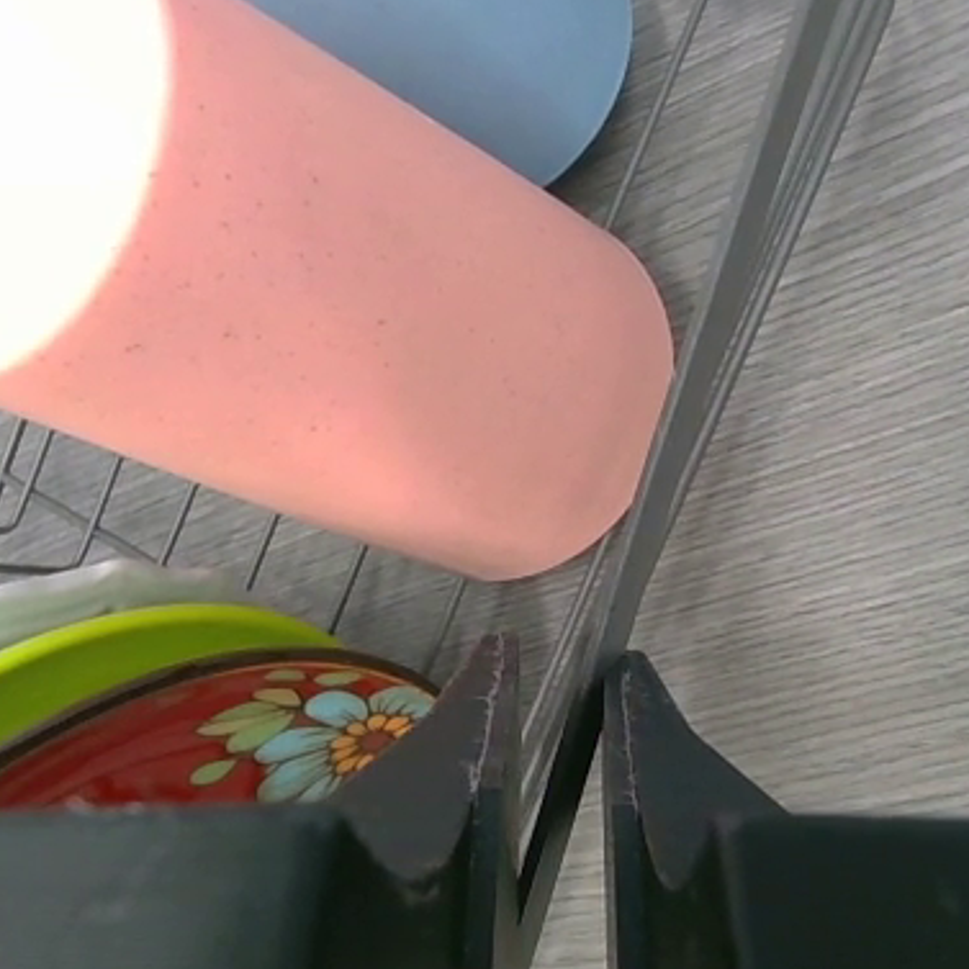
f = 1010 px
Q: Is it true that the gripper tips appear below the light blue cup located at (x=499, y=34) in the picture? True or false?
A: True
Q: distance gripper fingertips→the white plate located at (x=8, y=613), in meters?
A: 0.095 meters
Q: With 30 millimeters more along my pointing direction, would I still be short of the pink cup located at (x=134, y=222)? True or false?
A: False
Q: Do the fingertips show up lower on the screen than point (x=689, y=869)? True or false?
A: False
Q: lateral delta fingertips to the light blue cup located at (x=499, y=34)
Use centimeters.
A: 1.6 centimeters to the left
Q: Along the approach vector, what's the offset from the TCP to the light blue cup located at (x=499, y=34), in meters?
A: 0.129 meters
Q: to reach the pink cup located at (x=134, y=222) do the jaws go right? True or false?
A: False
